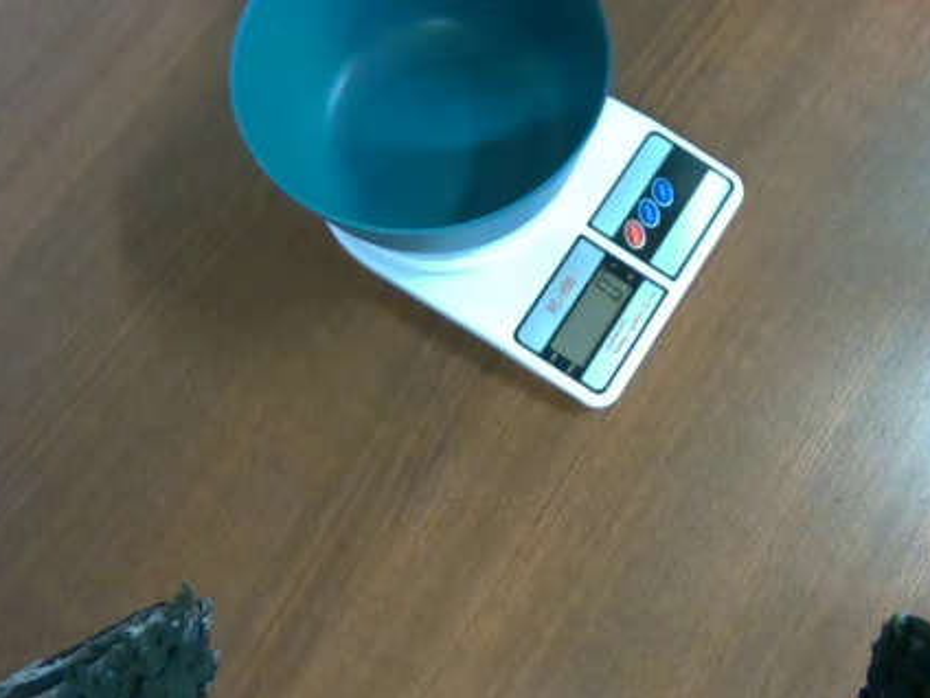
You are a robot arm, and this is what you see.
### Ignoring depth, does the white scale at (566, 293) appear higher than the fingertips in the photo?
yes

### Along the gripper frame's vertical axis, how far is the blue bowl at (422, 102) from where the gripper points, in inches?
up by 1.8 inches

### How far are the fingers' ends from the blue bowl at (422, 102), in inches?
roughly 13.7 inches

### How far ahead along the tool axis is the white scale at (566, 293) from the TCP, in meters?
roughly 0.288 meters

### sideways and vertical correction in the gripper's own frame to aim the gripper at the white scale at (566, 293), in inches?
right by 0.3 inches; down by 1.7 inches

